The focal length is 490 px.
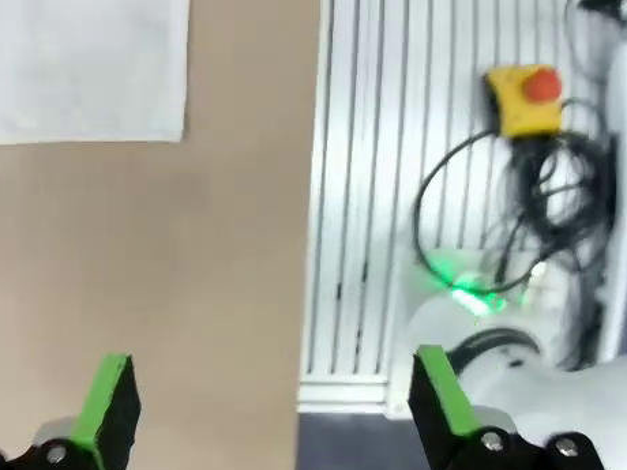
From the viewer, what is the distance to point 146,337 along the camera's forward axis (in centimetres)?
44.8

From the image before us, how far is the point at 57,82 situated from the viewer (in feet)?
1.28

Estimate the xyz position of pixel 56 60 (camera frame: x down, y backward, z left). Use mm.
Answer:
(-159, -387, 231)

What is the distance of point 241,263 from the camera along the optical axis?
441 mm

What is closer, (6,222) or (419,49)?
(6,222)

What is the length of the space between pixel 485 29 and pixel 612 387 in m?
0.44

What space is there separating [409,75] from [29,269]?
464 millimetres

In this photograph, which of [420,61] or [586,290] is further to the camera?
[586,290]

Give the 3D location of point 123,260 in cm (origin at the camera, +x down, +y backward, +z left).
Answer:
(2.4, -43.1, 17.4)

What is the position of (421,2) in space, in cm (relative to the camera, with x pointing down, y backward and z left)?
(-27.5, -53.5, -13.3)

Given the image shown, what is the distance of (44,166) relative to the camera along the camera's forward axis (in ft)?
1.33

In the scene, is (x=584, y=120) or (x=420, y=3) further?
(x=584, y=120)

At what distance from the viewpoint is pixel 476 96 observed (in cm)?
56.3

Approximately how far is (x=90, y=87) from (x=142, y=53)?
56mm

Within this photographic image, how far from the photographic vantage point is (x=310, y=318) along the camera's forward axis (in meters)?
0.61

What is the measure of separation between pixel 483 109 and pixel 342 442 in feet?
4.38

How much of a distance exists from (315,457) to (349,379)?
111.7 centimetres

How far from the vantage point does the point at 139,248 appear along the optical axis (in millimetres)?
430

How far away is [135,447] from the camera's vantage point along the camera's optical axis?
1.561ft

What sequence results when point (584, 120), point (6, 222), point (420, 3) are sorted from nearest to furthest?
point (6, 222) → point (420, 3) → point (584, 120)

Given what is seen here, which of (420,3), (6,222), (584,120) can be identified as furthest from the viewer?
(584,120)

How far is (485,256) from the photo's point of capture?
0.60 meters

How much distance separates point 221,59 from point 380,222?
0.912ft
